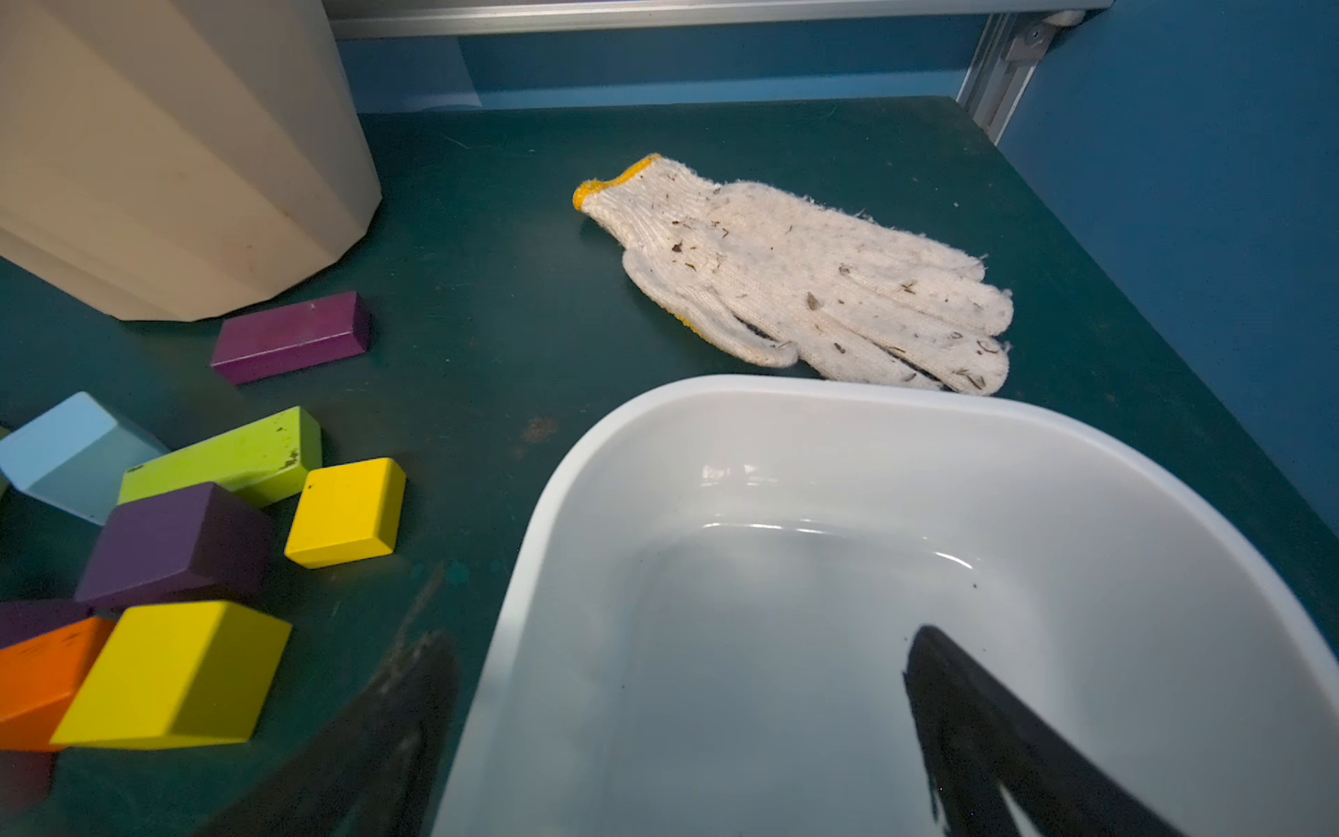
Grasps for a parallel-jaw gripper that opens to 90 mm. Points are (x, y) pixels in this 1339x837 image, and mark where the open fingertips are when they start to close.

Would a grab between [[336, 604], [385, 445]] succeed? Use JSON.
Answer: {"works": true}

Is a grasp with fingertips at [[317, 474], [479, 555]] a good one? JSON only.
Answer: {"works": false, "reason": "blocked"}

